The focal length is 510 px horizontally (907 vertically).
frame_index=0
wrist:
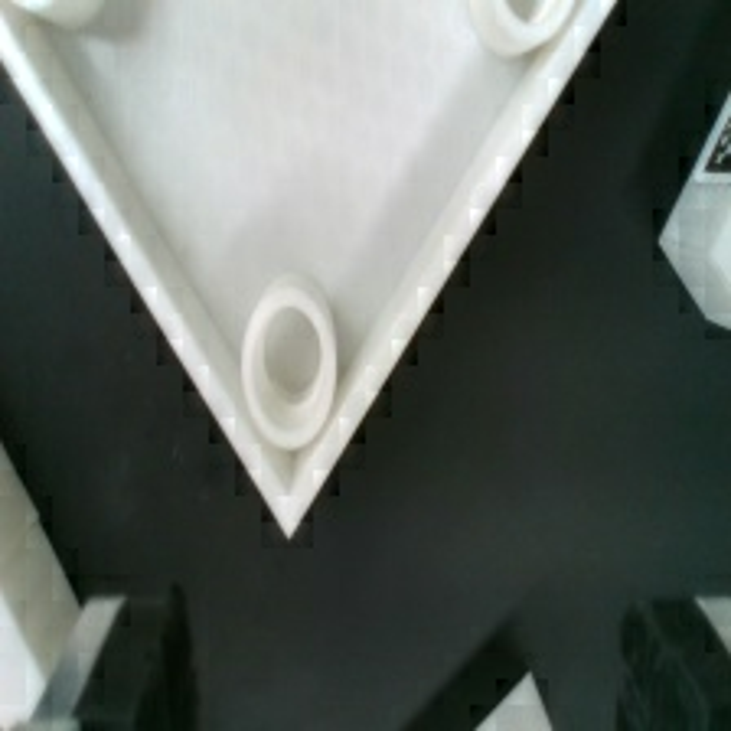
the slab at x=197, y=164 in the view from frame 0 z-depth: 20 cm
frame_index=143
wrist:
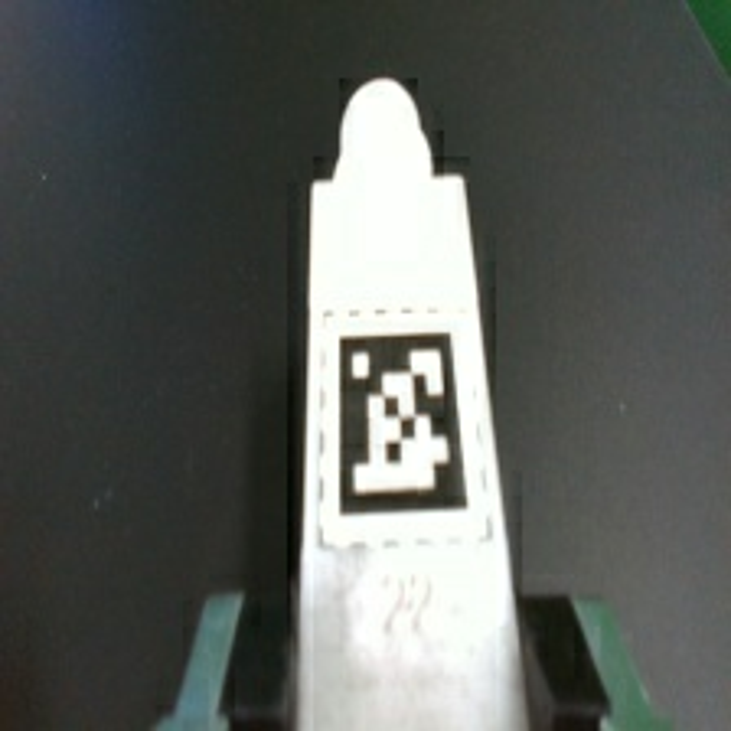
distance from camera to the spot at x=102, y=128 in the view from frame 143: 15 cm
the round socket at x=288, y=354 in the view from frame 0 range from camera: 21 cm
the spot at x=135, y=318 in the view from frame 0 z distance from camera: 21 cm
